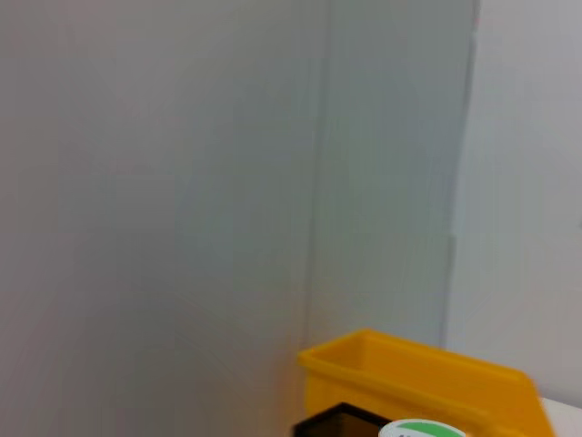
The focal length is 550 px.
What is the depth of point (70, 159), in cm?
37.0
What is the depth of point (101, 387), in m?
0.411
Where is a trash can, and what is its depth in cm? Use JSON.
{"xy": [427, 377], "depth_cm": 60.3}
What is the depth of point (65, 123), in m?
0.364
